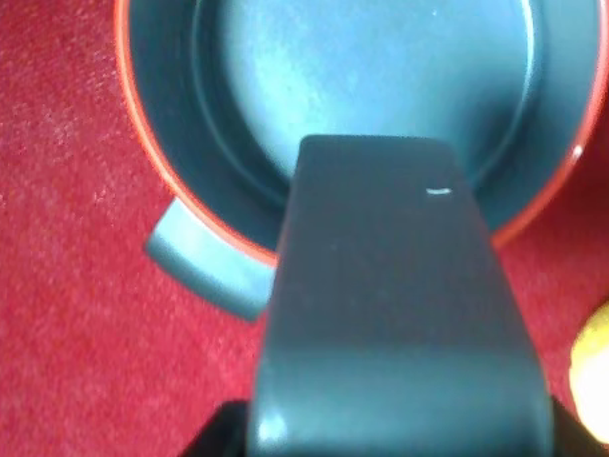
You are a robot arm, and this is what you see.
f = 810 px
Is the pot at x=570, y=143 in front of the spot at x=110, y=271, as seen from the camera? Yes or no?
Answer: yes
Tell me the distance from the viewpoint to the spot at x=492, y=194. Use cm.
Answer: about 28.7 cm
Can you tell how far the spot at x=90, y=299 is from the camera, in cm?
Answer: about 33.7 cm
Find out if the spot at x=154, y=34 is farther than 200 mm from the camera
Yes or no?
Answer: yes
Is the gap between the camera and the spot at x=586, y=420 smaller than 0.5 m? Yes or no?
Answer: yes
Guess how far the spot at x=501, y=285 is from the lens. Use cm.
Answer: about 11.1 cm
